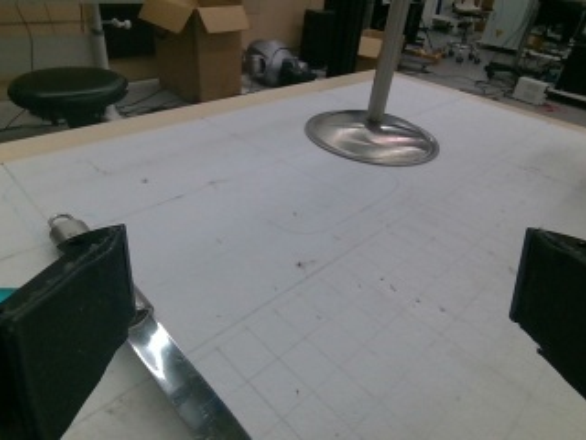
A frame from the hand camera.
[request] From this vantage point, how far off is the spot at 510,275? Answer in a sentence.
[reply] The photo places the spot at 510,275 at a depth of 26.8 cm.
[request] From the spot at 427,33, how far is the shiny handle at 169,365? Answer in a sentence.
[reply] Taking depth into account, the spot at 427,33 and the shiny handle at 169,365 are 461.4 cm apart.
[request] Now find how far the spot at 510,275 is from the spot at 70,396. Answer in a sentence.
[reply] The direct distance between the spot at 70,396 and the spot at 510,275 works out to 27.4 cm.
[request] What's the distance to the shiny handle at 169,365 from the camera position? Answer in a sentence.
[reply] From the viewpoint of this photo, the shiny handle at 169,365 is 18.4 cm away.
